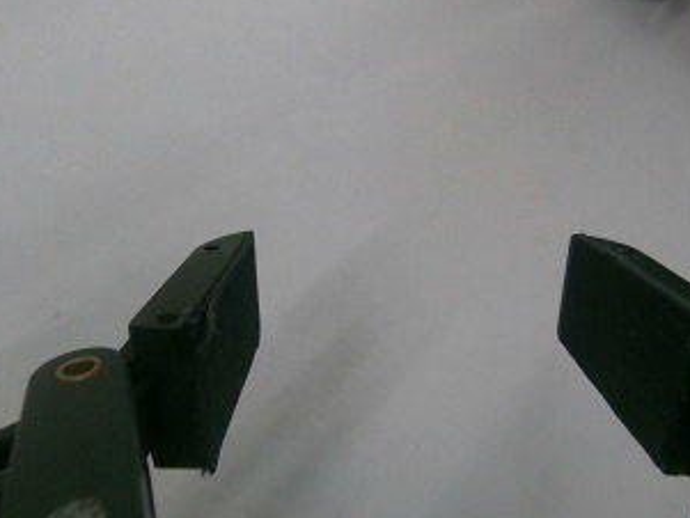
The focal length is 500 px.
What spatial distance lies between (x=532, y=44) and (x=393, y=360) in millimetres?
203

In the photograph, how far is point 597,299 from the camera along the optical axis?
9.5cm

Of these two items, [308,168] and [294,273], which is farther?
[308,168]

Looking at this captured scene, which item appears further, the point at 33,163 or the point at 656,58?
the point at 656,58

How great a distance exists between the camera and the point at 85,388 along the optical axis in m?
0.07

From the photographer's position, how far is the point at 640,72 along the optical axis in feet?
0.91

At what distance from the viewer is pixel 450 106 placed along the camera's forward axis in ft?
0.76

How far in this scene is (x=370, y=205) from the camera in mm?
193

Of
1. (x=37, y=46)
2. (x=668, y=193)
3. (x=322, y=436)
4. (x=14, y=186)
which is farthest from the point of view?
(x=668, y=193)

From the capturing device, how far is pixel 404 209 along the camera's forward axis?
195 mm

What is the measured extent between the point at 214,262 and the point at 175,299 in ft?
0.04

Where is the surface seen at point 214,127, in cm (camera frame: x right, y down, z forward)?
(-5.1, -5.2, 19.7)

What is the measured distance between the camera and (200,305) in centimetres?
7.6

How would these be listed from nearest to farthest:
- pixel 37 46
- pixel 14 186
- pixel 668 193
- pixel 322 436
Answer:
pixel 322 436, pixel 14 186, pixel 37 46, pixel 668 193

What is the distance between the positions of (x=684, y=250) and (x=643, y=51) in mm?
141

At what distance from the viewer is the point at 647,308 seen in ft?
0.27

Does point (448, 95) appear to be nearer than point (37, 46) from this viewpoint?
No

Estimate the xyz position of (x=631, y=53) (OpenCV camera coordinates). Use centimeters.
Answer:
(16.7, -11.9, 28.3)

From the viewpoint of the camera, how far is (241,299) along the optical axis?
0.309 feet

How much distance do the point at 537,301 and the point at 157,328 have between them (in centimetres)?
15.2

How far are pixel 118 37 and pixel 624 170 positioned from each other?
0.772ft

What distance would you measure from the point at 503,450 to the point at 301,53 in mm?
185

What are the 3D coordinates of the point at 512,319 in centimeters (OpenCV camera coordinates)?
(6.1, 2.2, 18.0)
